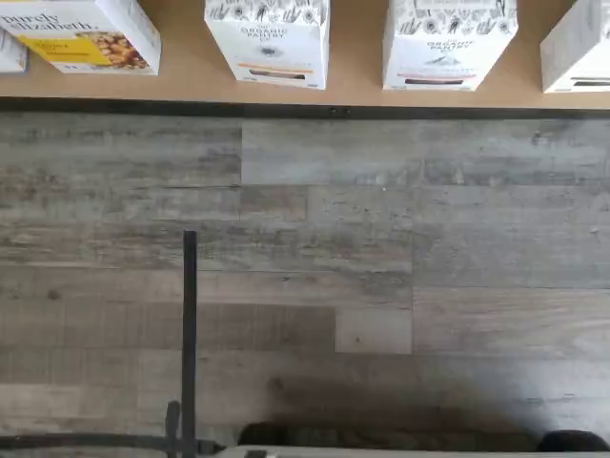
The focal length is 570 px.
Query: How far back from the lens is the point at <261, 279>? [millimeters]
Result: Roughly 814 mm.
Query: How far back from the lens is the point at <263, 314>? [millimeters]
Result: Roughly 810 mm.
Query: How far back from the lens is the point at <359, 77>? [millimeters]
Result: Roughly 757 mm.
